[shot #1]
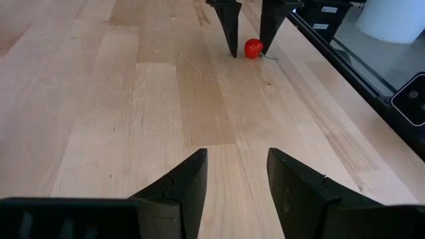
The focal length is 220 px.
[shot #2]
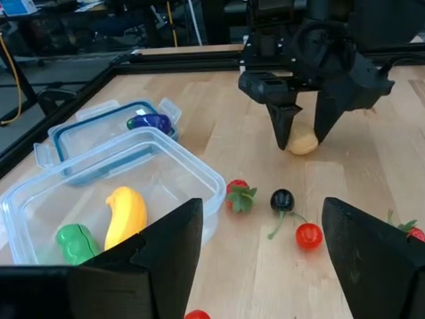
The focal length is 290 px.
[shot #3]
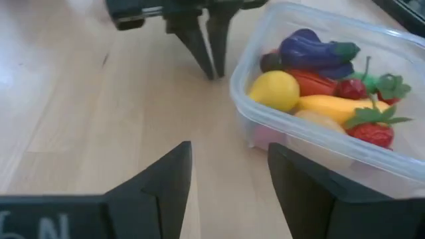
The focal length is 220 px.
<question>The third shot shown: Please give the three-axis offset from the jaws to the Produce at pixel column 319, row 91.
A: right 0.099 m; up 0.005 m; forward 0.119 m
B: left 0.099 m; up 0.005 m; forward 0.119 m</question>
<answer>A: right 0.099 m; up 0.005 m; forward 0.119 m</answer>
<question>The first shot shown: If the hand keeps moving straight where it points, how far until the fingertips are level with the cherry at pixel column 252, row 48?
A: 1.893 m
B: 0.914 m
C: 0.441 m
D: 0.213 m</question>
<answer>D: 0.213 m</answer>
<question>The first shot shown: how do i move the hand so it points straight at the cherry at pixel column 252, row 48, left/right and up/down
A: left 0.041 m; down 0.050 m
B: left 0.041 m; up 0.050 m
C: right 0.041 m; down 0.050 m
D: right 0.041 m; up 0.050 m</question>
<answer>D: right 0.041 m; up 0.050 m</answer>
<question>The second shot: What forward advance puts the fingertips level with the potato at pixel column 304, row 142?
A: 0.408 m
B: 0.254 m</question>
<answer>B: 0.254 m</answer>
